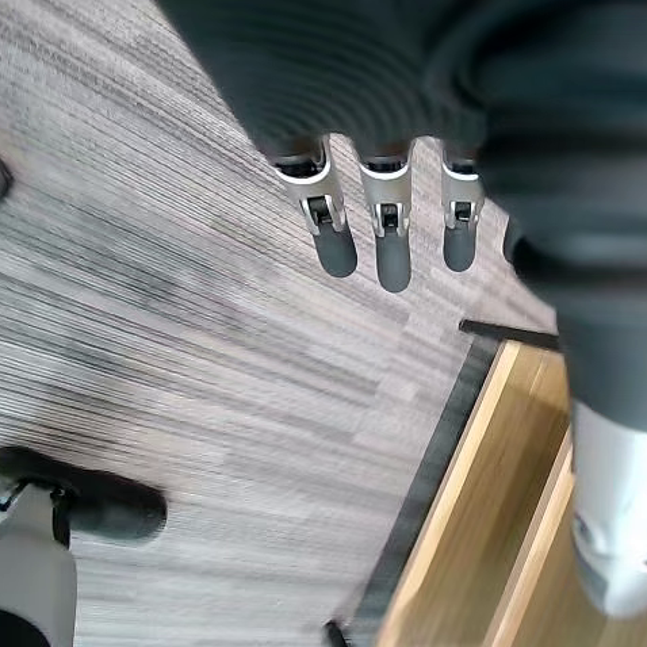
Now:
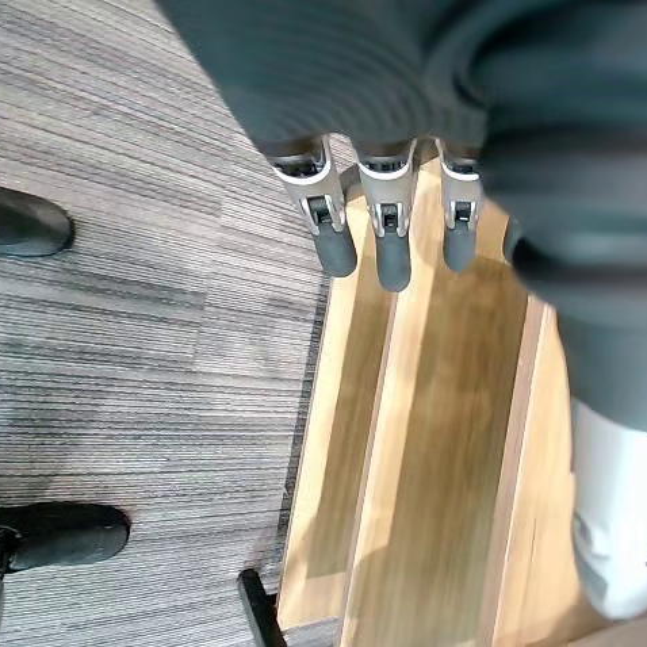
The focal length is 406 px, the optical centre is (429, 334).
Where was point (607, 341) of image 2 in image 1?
on the gripper
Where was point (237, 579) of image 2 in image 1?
[320, 630]
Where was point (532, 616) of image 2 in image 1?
out of view
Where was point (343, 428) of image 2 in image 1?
[453, 523]
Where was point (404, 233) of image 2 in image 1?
on the gripper
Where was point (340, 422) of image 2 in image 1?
[452, 518]
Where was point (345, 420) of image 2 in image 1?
[456, 517]
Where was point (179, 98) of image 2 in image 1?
hidden
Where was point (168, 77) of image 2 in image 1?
hidden
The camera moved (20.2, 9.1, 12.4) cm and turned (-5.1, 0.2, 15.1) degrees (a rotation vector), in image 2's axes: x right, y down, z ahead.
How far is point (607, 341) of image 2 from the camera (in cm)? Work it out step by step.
Same point in image 1: it moves with the camera, so can't triangulate
Depth ≈ 5.7 cm
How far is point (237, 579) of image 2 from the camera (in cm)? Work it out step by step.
Same point in image 1: (320, 630)
Lens distortion: small
With the camera's turn undone = (320, 630) rotated by (5.1, -0.2, -15.1) degrees = (397, 595)
Shift in x = 397 - 237 = 160 px
Pixels from centre = 397 - 429 = -32 px
Depth = (focal length * move right - pixels from centre * move ahead) / shift = (406 * 20.2 - (-32) * 12.4) / 160 = (8201.2 - (-396.8)) / 160 = 8598 / 160 = 53.7 cm
